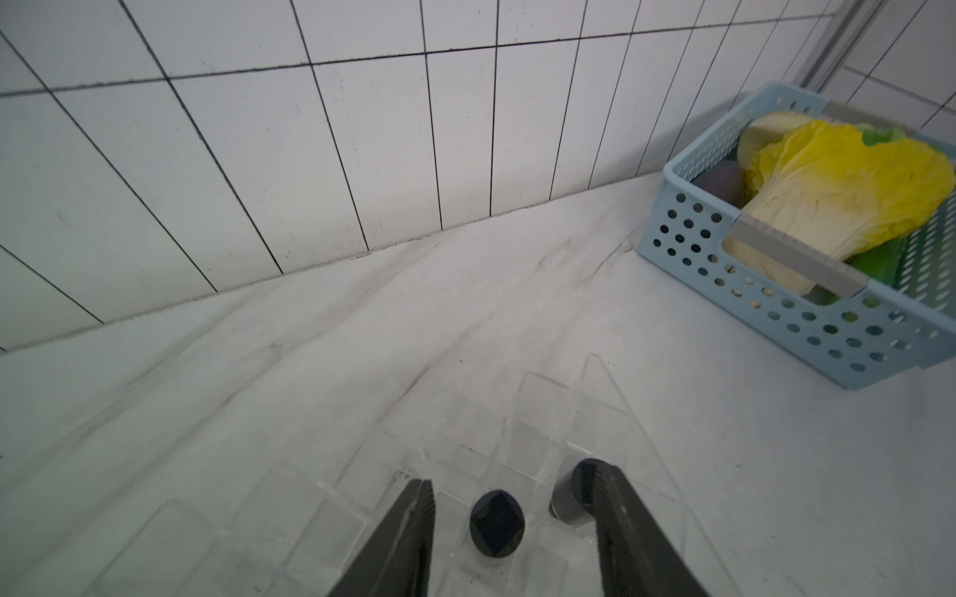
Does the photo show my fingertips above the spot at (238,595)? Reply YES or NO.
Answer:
YES
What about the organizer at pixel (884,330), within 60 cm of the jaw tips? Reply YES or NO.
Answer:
YES
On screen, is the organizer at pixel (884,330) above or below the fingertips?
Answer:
above
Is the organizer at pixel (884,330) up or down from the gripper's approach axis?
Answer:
down
